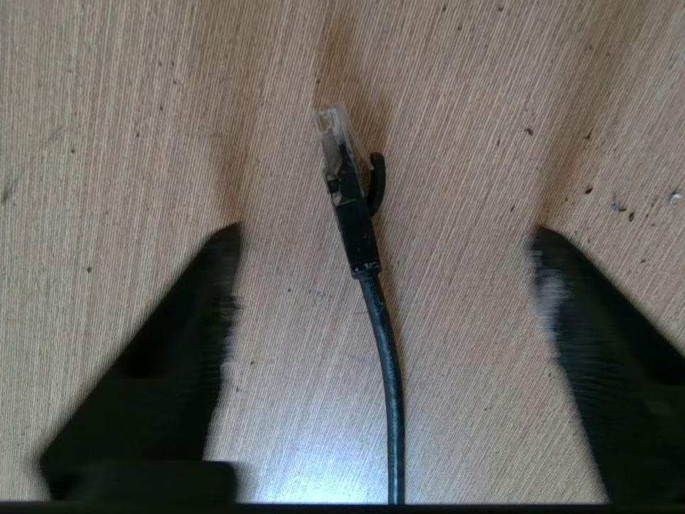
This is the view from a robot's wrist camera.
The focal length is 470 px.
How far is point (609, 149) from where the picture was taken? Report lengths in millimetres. 114
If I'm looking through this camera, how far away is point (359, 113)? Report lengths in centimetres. 11
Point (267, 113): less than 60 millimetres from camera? nope
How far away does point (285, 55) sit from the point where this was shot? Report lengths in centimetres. 11
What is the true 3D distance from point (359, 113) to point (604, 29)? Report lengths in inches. 2
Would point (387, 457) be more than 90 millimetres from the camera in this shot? yep
